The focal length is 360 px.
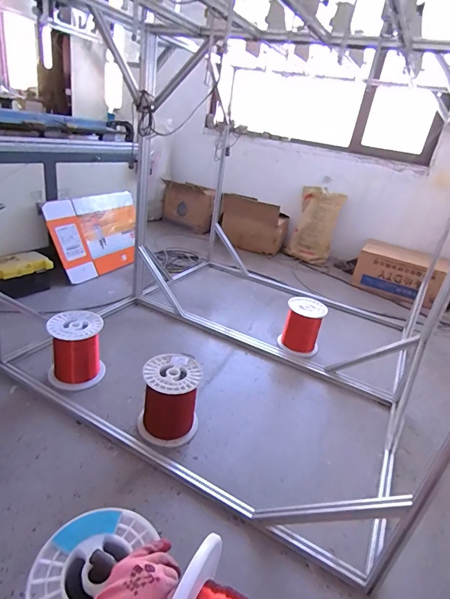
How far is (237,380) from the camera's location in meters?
1.561

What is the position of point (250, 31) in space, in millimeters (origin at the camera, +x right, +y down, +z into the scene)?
(91, -954, 1295)

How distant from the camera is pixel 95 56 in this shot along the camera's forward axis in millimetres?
2214

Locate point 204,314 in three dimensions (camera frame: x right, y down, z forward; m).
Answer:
(-0.116, 0.084, 2.012)

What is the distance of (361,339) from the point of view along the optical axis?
1.986 metres

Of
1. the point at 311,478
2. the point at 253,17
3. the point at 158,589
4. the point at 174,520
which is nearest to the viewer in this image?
the point at 158,589

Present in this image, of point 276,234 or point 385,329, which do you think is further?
point 276,234

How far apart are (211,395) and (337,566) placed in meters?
0.692

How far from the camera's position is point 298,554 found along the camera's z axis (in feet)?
3.099

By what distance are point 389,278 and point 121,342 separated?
1.859m

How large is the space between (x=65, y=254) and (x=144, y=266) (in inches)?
18.36

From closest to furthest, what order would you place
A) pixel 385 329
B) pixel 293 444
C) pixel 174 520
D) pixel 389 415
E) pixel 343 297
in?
pixel 174 520
pixel 293 444
pixel 389 415
pixel 385 329
pixel 343 297

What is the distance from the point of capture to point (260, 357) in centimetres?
173.0

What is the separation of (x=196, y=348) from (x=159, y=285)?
0.569 meters

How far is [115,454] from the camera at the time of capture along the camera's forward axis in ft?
3.757

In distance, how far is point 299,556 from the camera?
945 millimetres

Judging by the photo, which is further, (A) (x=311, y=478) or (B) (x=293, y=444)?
(B) (x=293, y=444)

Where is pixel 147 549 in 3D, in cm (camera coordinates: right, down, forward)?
(-10.5, 34.0, 49.5)

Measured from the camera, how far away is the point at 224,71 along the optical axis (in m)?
2.137

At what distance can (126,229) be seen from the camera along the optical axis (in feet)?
8.102

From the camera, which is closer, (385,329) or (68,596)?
(68,596)

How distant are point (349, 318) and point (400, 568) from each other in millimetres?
1361

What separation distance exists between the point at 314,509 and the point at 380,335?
1.365 m
